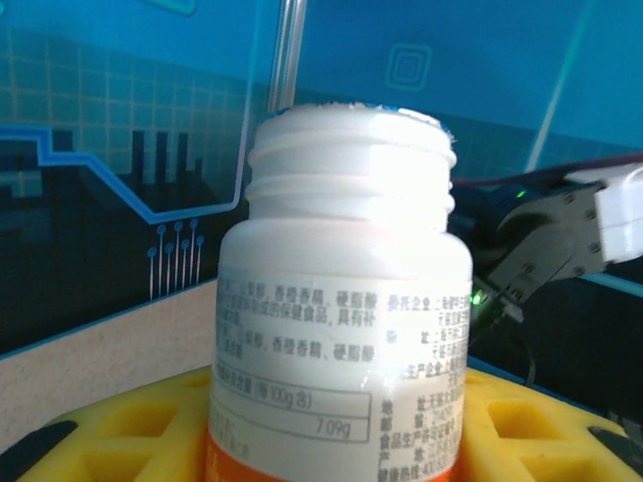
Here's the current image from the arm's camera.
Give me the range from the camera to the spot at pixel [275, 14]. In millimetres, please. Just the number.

763

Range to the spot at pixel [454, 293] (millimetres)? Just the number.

59

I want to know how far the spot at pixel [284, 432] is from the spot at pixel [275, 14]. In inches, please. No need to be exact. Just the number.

34

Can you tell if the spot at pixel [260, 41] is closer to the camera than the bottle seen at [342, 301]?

nope

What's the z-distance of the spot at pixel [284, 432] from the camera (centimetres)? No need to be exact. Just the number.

5

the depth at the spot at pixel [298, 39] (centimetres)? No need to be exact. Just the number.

79

